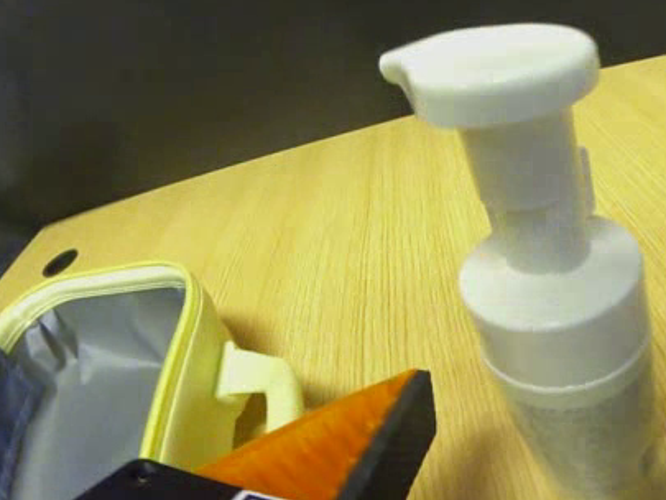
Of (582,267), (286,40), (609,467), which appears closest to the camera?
(582,267)

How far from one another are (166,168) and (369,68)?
28.5 cm

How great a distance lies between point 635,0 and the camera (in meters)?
0.437

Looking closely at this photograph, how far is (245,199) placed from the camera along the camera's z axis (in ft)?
1.796

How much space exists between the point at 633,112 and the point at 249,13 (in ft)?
1.318

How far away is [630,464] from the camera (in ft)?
0.493

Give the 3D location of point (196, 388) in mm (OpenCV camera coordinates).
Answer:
(-72, 75, 246)

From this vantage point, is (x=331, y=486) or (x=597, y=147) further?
(x=597, y=147)

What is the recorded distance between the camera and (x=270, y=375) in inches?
10.39

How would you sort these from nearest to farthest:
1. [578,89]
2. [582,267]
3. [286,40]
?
[578,89] < [582,267] < [286,40]

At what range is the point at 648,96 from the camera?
43.0 centimetres

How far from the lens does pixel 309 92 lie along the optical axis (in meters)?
0.552

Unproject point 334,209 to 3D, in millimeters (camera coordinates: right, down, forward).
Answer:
(1, -40, 468)

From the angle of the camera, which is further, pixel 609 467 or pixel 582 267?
pixel 609 467

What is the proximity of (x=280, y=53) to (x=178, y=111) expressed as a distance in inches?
5.61

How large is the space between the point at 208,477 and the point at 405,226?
32.8 cm

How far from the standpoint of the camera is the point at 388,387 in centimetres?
14.9

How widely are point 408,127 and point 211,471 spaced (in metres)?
0.503

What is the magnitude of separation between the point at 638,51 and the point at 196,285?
534mm

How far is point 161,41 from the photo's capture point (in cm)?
50.8

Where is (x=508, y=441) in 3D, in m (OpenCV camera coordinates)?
(0.072, 0.103, 0.222)

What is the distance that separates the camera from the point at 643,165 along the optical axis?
0.348 m

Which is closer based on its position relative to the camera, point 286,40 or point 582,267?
point 582,267
